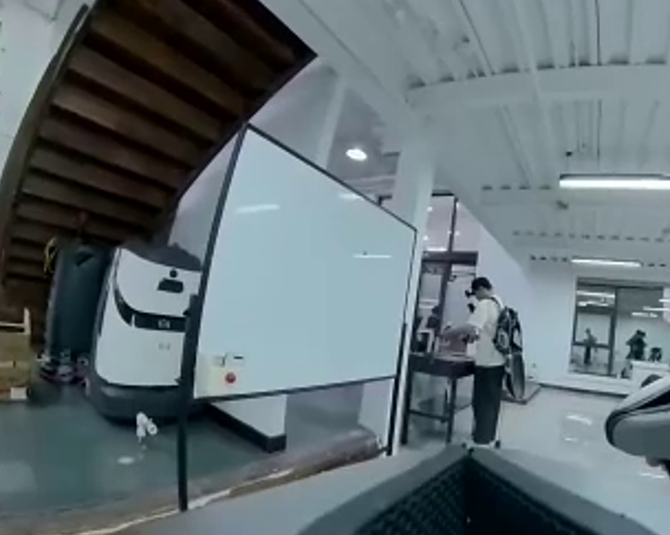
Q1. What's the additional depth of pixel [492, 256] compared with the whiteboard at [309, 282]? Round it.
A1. 302 cm

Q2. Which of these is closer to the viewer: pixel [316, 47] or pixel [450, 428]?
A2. Pixel [316, 47]

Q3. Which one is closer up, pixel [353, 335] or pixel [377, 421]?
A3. Pixel [353, 335]

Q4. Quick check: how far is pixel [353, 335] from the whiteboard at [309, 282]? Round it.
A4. 38 cm

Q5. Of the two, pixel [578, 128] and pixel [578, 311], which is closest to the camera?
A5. Pixel [578, 128]

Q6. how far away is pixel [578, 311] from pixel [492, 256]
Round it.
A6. 154 cm

